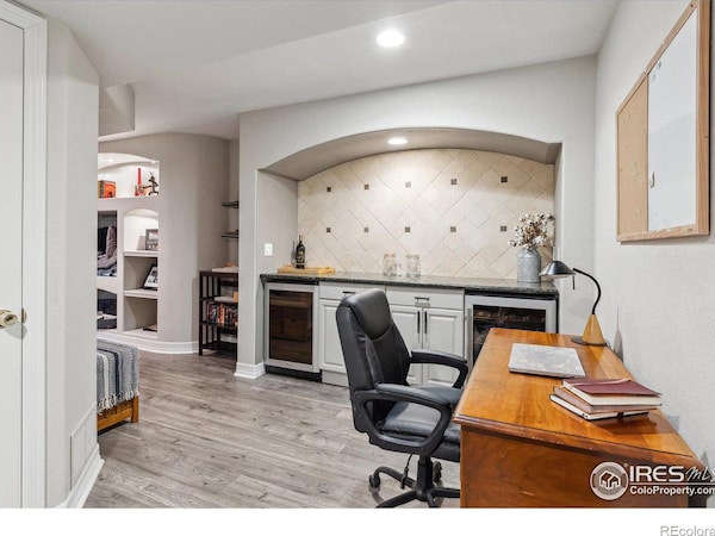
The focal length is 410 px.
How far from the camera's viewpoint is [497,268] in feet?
11.9

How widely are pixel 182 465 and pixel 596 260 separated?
2772 mm

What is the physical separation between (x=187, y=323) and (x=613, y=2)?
4.77m

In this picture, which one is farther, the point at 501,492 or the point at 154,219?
the point at 154,219

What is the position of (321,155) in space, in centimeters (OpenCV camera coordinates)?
(-35, -108, 387)

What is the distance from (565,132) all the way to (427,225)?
143 cm

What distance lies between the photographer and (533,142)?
116 inches

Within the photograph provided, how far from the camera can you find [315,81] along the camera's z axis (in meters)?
3.18

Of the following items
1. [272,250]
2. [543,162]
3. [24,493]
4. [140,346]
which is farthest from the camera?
[140,346]

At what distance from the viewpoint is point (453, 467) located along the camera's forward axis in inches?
92.0

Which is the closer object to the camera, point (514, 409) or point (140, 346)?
point (514, 409)

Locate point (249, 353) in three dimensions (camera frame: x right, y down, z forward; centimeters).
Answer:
(-104, 82, 391)

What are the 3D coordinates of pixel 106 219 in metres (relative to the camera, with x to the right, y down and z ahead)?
(-3.48, -0.67, 5.60)

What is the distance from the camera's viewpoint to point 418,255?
3910 millimetres

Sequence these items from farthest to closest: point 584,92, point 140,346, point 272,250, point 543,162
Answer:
1. point 140,346
2. point 272,250
3. point 543,162
4. point 584,92

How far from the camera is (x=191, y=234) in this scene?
480cm

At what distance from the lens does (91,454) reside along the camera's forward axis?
2157mm

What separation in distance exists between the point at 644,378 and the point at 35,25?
8.98 ft

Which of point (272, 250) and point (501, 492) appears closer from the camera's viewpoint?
point (501, 492)

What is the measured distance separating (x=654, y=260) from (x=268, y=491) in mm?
1977

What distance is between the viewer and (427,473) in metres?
1.84

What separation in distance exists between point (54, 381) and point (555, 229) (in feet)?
11.0

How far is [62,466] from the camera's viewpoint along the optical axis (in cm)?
180
